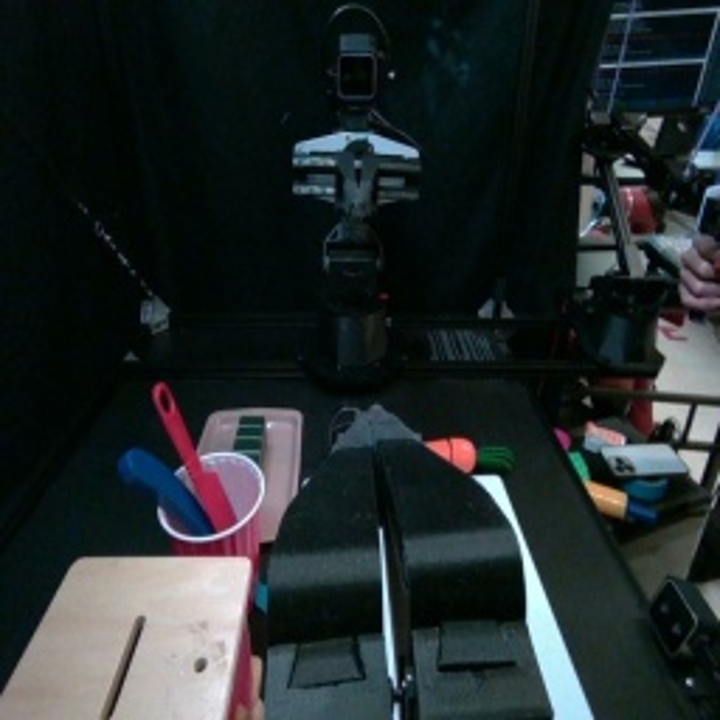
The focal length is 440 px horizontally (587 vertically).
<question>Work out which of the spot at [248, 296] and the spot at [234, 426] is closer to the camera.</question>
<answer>The spot at [234, 426], by the look of it.</answer>
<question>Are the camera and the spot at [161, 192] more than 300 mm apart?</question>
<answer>yes</answer>
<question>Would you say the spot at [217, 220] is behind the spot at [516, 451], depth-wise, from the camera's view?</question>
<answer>yes</answer>
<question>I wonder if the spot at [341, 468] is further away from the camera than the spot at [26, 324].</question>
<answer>no</answer>
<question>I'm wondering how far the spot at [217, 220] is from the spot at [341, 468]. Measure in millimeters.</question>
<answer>Close to 770 mm.</answer>
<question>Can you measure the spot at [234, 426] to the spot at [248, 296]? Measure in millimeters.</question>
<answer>It comes to 288 mm.</answer>
